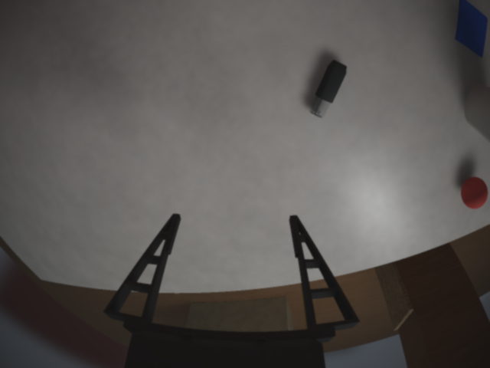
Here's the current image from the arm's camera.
**which way to nudge the arm for the ball, left or right**
right

**Could you work out how far sideways the hand must move to line up with the plug? Measure in cm. Roughly is fine. Say it as you would aloud.**
right by seven centimetres

**How far do I shift left or right to line up with the surface at <211, 57>? Measure in cm. Roughly is fine. Say it as you would aloud.**
left by two centimetres

**Does the surface at <116, 284> appear on the right-hand side relative to the gripper?**
nope

